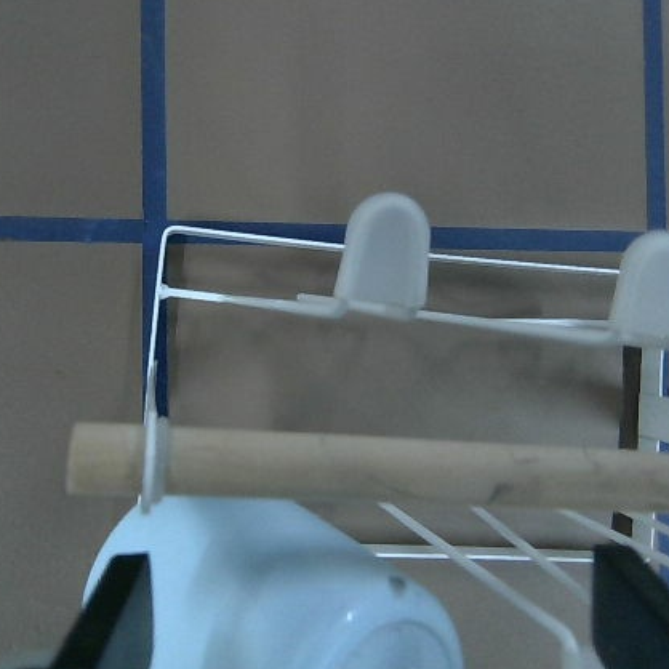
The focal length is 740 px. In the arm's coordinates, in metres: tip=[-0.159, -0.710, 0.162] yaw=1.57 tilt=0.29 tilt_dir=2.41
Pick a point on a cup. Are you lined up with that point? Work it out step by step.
Cup: pixel (277, 604)
Going straight down, the gripper lands at: (326, 529)
Offset right in the picture ≈ -0.016 m
Offset up in the picture ≈ -0.013 m
Picture right, in the arm's axes = (cos(yaw), sin(yaw)) = (cos(1.57), sin(1.57)) = (0.001, 1.000)
Picture up, in the arm's axes = (-sin(yaw), cos(yaw)) = (-1.000, 0.001)
Move = offset right × picture right + offset up × picture up = -0.016 × (0.001, 1.000) + (-0.013) × (-1.000, 0.001) = (0.013, -0.016) m
Goal = tip + move = (-0.159, -0.710) + (0.013, -0.016) = (-0.146, -0.726) m
Length of the move = √(0.013² + (-0.016)²) = 0.021 m
Lined up (within 0.02 m)? 0.021 ≥ 0.02, so no
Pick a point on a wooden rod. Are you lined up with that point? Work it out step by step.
Wooden rod: pixel (437, 468)
Going straight down, the gripper lands at: (326, 529)
Offset right in the picture ≈ 0.011 m
Offset up in the picture ≈ 0.022 m
Picture right, in the arm's axes = (cos(yaw), sin(yaw)) = (cos(1.57), sin(1.57)) = (0.001, 1.000)
Picture up, in the arm's axes = (-sin(yaw), cos(yaw)) = (-1.000, 0.001)
Move = offset right × picture right + offset up × picture up = 0.011 × (0.001, 1.000) + 0.022 × (-1.000, 0.001) = (-0.022, 0.011) m
Goal = tip + move = (-0.159, -0.710) + (-0.022, 0.011) = (-0.181, -0.699) m
Length of the move = √((-0.022)² + 0.011²) = 0.025 m
Lined up (within 0.02 m)? 0.025 ≥ 0.02, so no
